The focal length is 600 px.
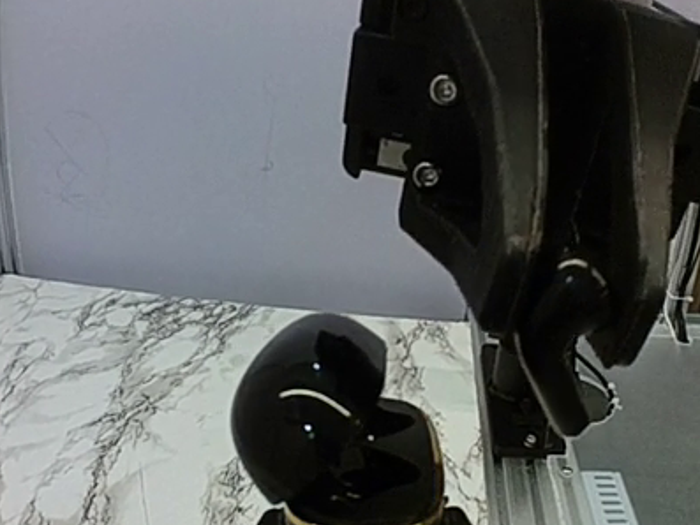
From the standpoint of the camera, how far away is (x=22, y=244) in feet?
2.856

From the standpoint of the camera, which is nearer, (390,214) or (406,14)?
(406,14)

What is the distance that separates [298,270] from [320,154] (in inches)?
6.48

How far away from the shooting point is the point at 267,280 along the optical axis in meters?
0.828

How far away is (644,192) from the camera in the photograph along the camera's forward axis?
0.082 metres

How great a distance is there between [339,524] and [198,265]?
2.599 ft

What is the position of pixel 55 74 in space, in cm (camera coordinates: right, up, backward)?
(-43.0, 26.7, -76.3)

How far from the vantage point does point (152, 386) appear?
0.586 m

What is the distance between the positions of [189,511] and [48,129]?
62.5 centimetres

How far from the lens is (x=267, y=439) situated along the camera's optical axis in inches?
3.21

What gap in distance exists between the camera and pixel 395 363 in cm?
65.5

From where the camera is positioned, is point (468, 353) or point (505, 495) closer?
point (505, 495)

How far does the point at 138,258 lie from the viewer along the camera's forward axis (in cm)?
84.5

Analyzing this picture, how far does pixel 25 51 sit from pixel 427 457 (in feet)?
2.941

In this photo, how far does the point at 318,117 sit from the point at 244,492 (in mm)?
468

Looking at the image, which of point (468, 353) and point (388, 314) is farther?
point (388, 314)

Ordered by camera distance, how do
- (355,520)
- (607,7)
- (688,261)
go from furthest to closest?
(688,261) → (607,7) → (355,520)

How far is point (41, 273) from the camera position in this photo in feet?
2.902

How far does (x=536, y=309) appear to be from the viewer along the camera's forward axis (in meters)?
0.078

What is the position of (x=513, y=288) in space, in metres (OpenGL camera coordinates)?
(0.022, -0.004, -0.077)

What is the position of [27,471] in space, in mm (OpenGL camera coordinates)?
(-279, -185, -445)

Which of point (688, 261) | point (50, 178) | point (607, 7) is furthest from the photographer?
point (50, 178)

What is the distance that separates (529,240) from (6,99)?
0.931 metres
